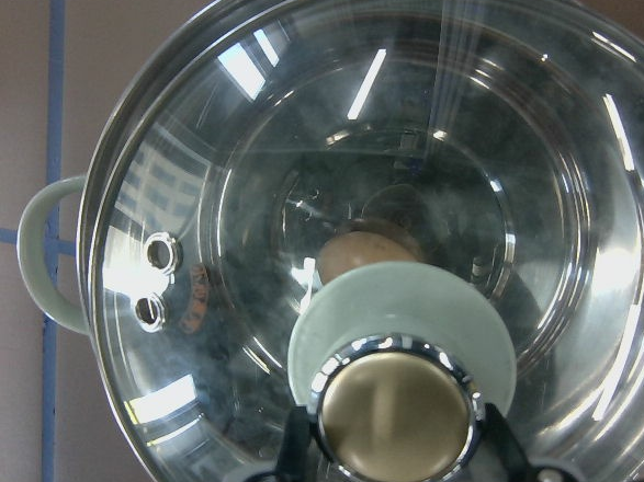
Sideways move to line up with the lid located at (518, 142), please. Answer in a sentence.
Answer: The side-to-side move that centers the gripper on the lid located at (518, 142) is 2.6 in to the right.
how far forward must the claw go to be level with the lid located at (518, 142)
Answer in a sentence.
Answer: In the pointing direction, the distance still to close between the jaws and the lid located at (518, 142) is 3.5 in.
